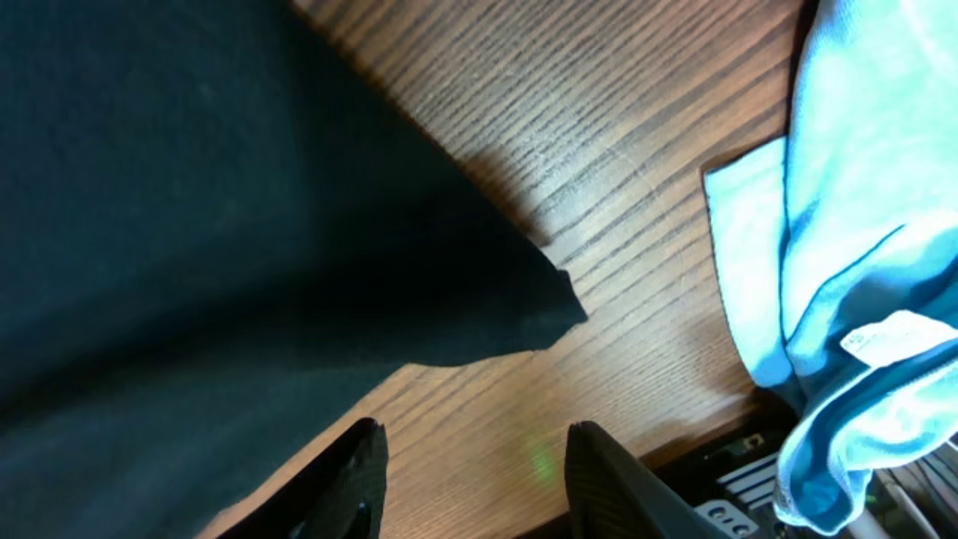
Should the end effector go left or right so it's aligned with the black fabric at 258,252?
It's left for the black fabric at 258,252.

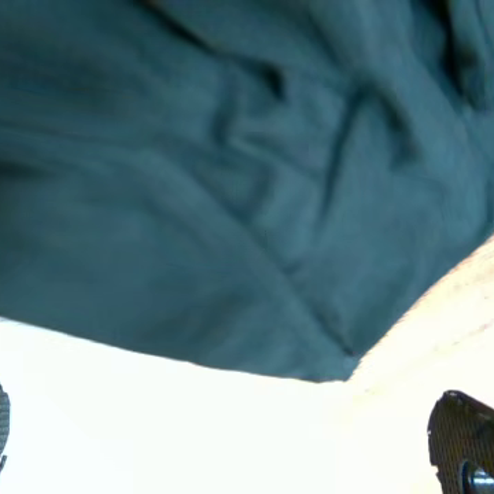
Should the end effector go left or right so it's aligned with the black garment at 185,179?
It's left for the black garment at 185,179.

